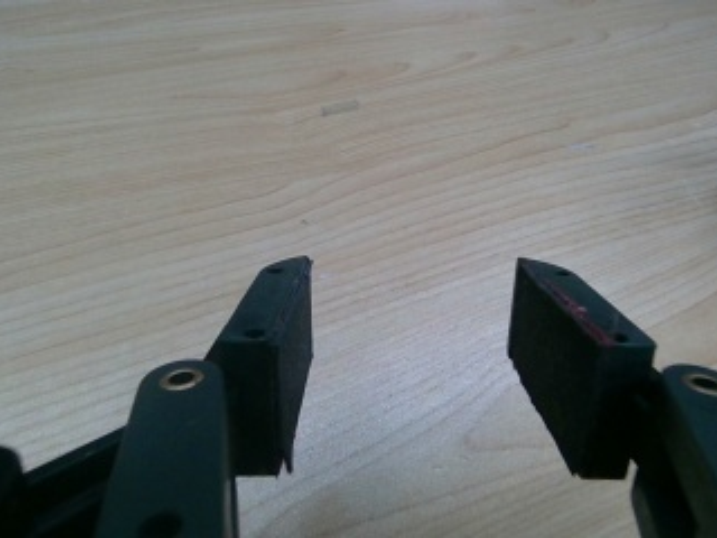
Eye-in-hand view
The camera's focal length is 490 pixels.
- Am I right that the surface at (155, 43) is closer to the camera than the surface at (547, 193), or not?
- no
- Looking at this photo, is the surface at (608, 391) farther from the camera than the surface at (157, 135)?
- no
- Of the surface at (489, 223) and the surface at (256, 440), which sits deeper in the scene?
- the surface at (489, 223)
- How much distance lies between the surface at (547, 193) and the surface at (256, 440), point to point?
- 18.3 cm
